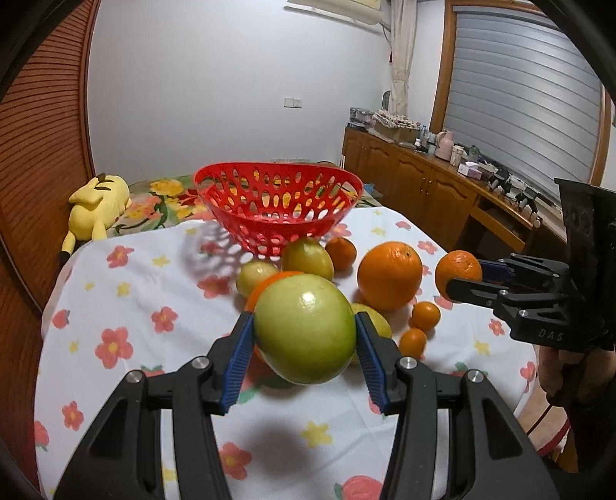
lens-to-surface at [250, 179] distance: 0.4 m
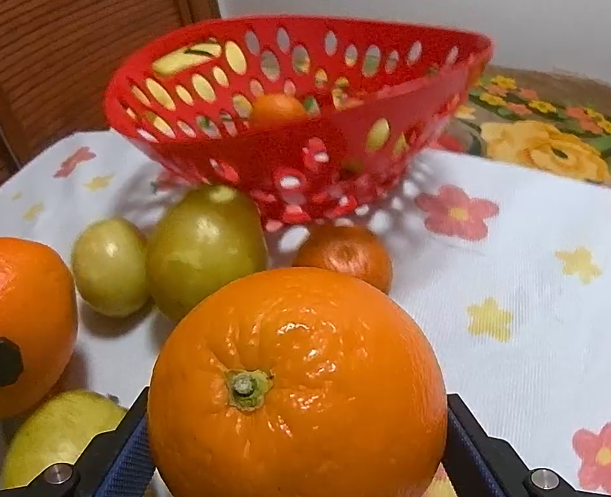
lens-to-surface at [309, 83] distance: 0.3 m
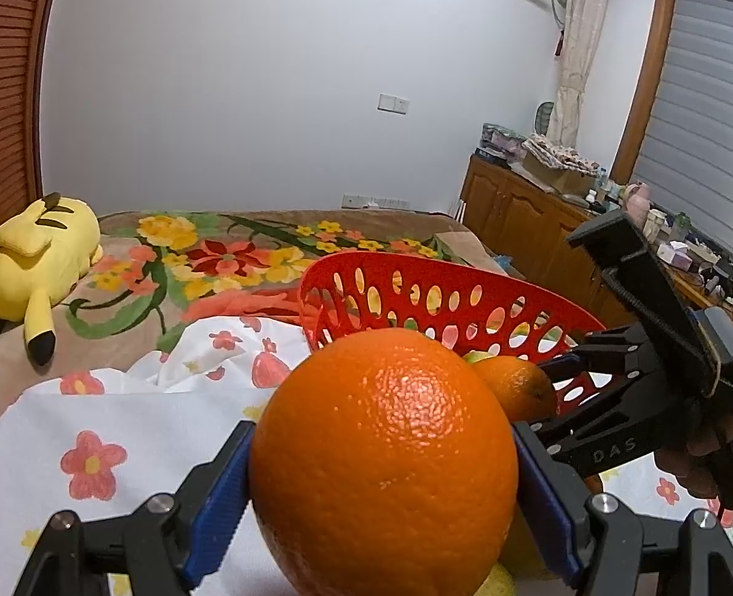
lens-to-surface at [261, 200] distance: 2.0 m
